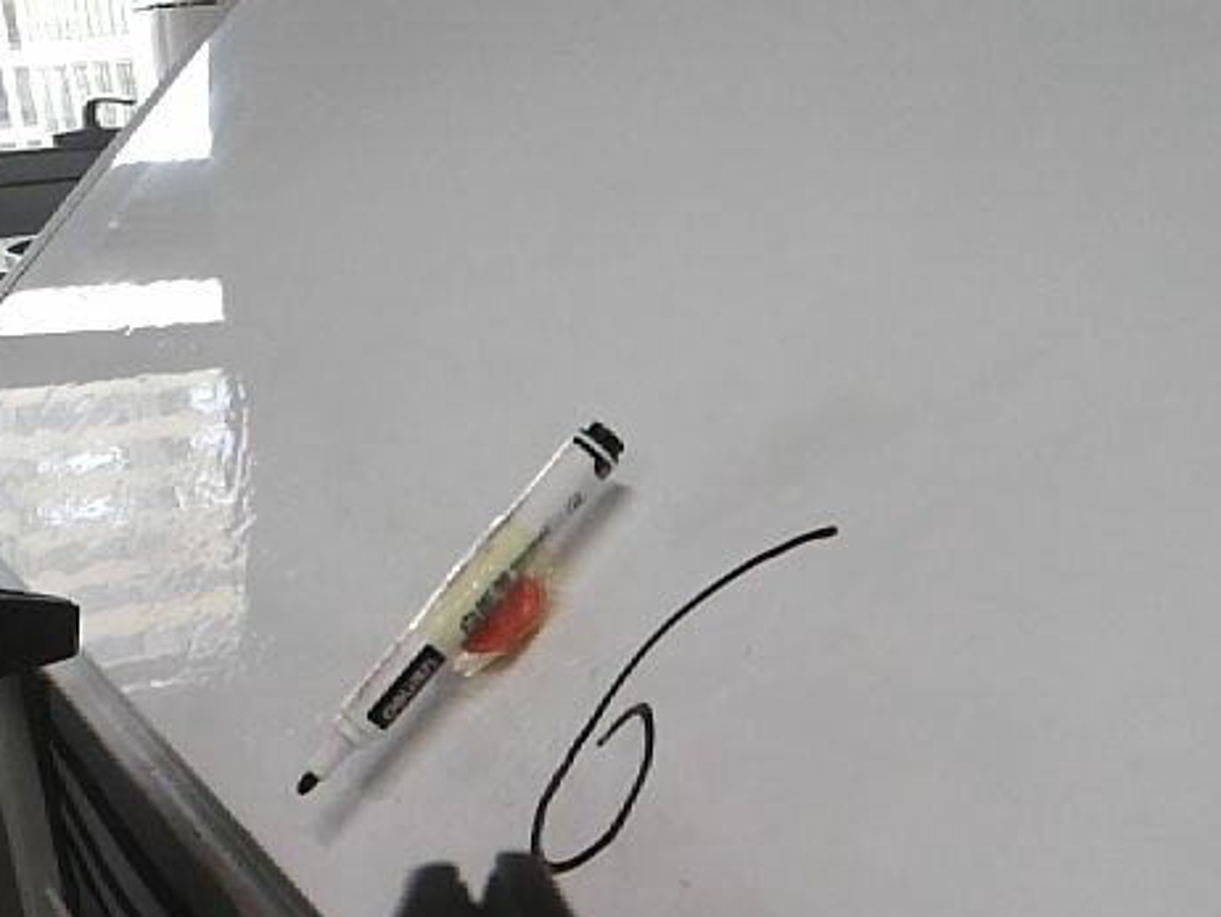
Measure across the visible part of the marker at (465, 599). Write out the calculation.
Real size ~ 14.8 cm
Opposite edges: (301, 793), (609, 431)
Size in the image = sqrt((609 - 301)**2 + (793 - 431)**2) = 475 px
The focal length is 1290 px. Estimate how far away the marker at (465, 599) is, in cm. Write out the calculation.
Distance from the camera = focal length * real size / size in the image = 1290 * 14.8 / 475 = 40.2 cm
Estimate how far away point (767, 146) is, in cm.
42.6
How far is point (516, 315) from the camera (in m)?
0.47
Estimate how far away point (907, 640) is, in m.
0.29
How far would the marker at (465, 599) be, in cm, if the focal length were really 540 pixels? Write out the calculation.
Distance from the camera = focal length * real size / size in the image = 540 * 14.8 / 475 = 16.8 cm
